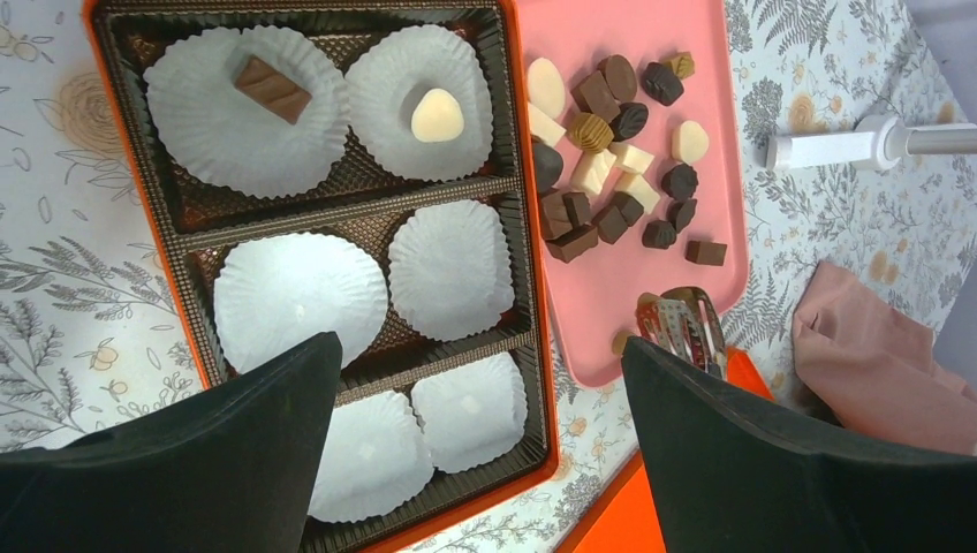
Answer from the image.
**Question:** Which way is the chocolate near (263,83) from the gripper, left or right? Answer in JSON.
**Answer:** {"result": "left"}

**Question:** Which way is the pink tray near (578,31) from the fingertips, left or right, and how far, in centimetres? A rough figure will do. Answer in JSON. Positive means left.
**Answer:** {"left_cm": -6}

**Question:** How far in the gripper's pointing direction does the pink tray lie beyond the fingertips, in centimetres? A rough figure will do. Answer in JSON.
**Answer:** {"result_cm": 28}

